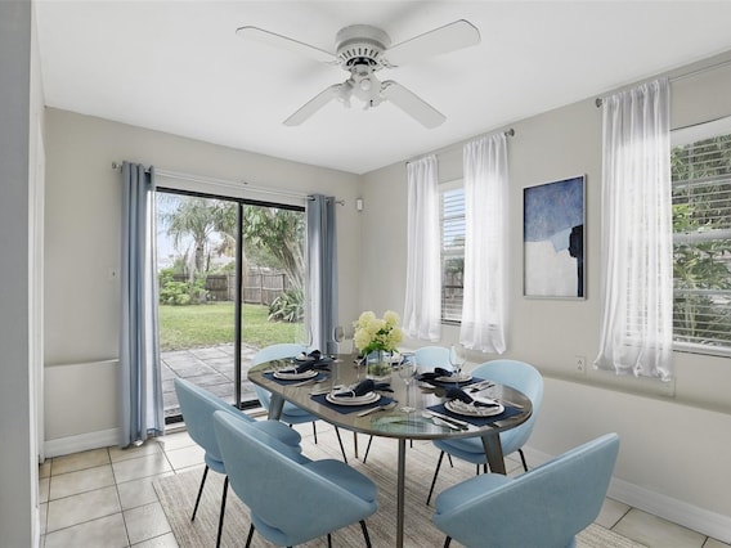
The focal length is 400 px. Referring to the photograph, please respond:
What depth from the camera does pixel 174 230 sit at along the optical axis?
3736 mm

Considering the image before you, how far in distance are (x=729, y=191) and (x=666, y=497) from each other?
71.5 inches

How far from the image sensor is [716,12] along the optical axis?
198 centimetres

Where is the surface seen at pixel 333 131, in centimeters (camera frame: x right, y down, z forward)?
(-28, -126, 356)

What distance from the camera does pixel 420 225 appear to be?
4.08 metres

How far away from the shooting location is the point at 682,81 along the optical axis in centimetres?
247

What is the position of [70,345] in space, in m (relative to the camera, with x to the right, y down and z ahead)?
(-2.32, 0.56, 3.12)

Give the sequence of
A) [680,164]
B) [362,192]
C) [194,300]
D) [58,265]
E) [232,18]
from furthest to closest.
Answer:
[362,192] → [194,300] → [58,265] → [680,164] → [232,18]

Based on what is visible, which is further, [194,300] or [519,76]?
[194,300]

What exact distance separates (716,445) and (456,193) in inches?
104

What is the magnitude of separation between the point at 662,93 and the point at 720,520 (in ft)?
8.09

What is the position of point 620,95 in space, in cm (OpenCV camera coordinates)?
(168, -117, 267)

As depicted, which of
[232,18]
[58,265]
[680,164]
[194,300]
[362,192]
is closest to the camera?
[232,18]

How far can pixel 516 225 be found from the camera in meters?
3.32

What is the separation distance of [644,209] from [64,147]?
4.18m

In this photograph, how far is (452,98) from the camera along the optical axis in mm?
2906

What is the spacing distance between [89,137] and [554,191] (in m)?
3.68

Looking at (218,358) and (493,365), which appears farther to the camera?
(218,358)

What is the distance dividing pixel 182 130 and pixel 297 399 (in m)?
2.73

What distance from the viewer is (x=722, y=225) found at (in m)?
2.36

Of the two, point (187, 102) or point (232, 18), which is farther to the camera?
point (187, 102)

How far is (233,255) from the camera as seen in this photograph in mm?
4075

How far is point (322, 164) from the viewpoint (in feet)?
14.9
